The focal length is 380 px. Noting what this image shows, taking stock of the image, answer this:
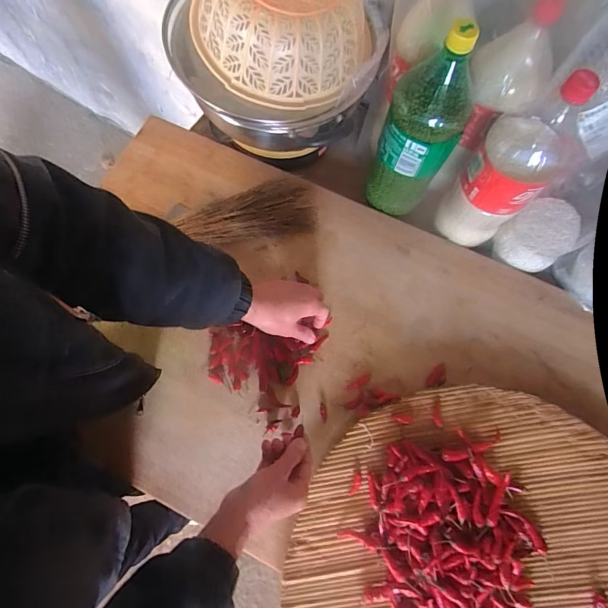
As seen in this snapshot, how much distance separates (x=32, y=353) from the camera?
0.244 m

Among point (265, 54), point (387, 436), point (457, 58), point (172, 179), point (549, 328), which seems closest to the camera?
point (457, 58)

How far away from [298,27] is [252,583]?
1.327 metres

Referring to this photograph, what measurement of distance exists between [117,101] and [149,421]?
1.217 meters

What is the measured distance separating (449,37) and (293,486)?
20.77 inches

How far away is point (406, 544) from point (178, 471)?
0.322m

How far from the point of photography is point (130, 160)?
679mm

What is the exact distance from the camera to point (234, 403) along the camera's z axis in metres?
0.569

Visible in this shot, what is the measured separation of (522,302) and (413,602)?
17.70 inches

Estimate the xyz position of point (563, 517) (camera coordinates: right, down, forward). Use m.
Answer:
(0.348, 0.287, 0.511)

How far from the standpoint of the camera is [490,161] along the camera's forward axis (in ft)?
1.592

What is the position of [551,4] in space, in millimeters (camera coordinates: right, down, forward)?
(278, -336, 428)

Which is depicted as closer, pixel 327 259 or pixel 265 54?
pixel 265 54

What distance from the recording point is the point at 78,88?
1.383 m

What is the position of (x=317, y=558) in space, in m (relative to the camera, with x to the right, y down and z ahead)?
(0.018, 0.330, 0.493)

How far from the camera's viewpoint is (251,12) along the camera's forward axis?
0.445m

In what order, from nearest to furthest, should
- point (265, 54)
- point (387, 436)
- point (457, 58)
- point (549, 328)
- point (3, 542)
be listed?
point (3, 542), point (457, 58), point (265, 54), point (387, 436), point (549, 328)

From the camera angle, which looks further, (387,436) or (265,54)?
(387,436)

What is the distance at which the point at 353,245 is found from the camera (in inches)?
24.93

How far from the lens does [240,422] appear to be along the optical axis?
0.562 m

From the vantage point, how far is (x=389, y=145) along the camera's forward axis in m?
0.525

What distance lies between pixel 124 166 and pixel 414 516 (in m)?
0.720

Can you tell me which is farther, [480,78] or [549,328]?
[549,328]
